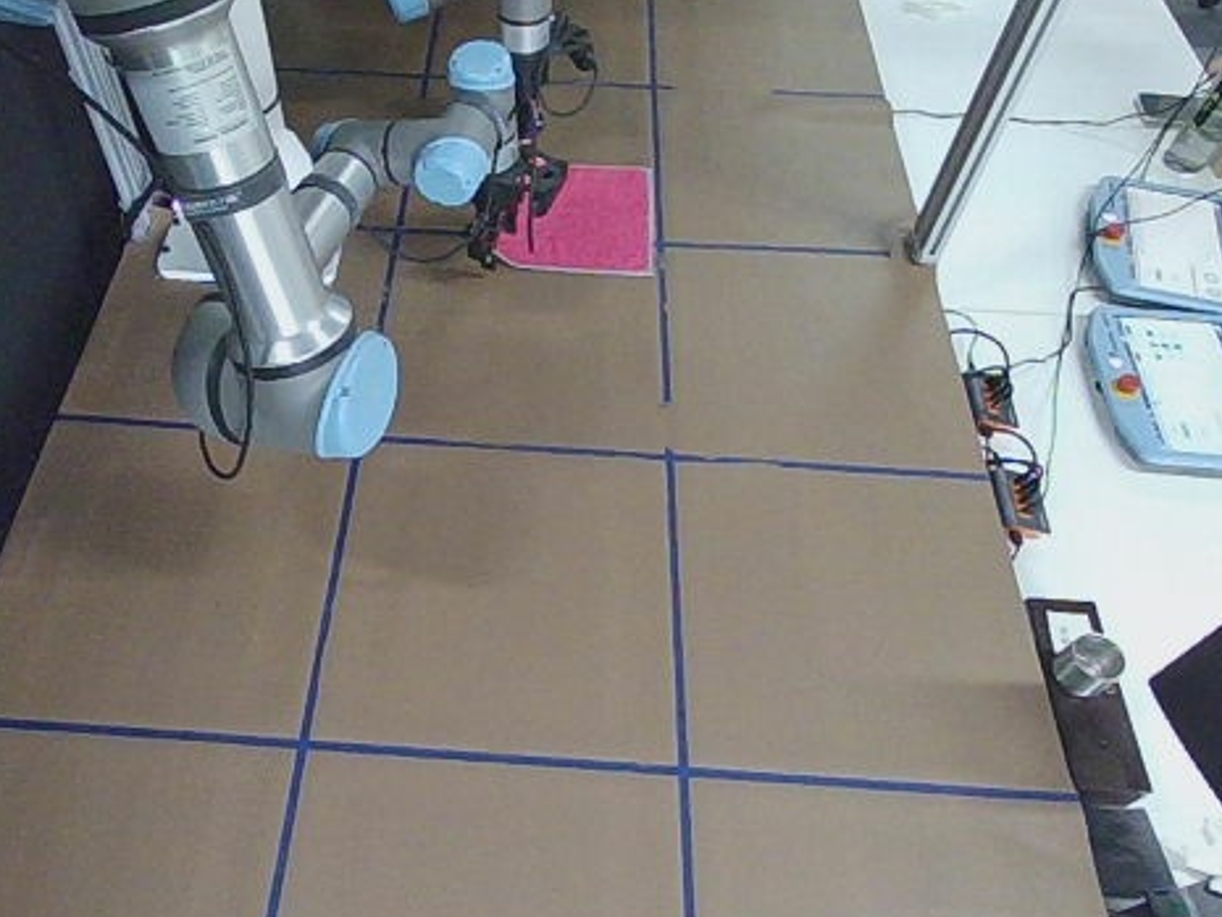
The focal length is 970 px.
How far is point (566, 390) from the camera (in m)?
1.301
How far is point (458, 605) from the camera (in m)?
1.115
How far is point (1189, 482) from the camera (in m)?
1.338
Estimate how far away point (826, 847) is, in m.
0.964
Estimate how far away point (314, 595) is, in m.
1.123
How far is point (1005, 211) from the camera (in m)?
1.676
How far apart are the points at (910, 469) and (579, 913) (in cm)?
68.8
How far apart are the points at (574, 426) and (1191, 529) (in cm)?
83.9
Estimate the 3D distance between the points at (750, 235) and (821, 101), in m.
0.377
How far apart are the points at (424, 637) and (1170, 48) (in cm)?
197.6
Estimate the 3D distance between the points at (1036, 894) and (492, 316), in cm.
93.2
